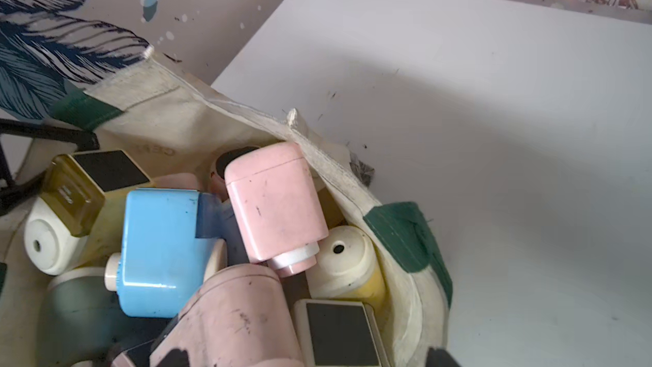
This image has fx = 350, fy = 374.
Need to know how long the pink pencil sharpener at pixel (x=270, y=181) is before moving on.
6.7 cm
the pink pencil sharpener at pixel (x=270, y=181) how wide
4.6 cm
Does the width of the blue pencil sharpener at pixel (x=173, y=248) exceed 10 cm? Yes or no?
no
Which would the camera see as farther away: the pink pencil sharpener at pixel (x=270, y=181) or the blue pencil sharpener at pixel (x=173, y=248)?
the blue pencil sharpener
